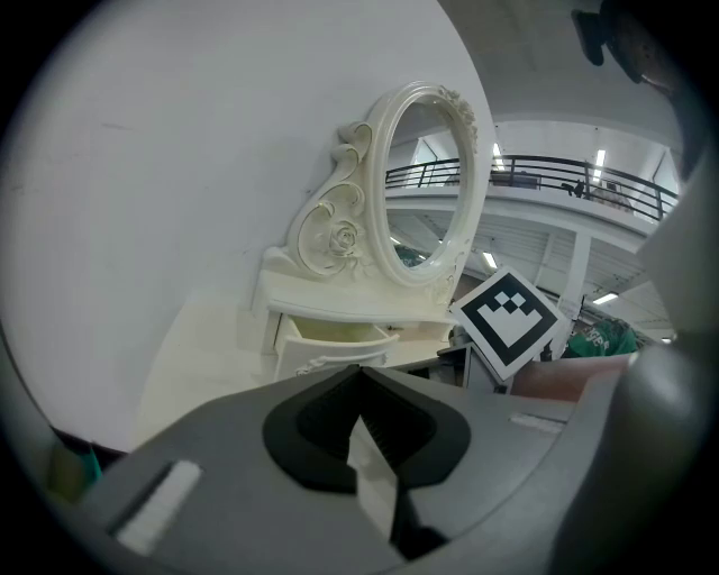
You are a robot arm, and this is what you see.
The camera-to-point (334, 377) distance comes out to 8.8 cm.
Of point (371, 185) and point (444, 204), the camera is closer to point (371, 185).
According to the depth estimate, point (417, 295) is 55.5 cm from the camera.
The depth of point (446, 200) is 323.4 cm.
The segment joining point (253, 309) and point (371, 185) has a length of 32.9 cm.
